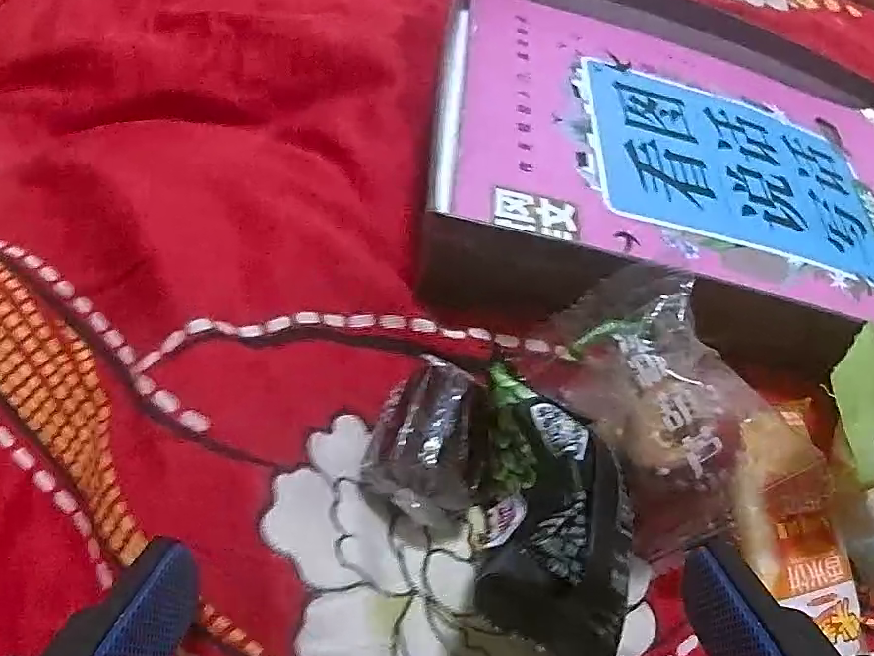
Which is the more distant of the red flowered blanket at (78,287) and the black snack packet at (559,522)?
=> the red flowered blanket
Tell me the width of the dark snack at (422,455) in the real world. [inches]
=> 1.0 in
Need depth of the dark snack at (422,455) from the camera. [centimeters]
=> 13.6 cm
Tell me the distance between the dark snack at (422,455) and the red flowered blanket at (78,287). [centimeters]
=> 11.3 cm
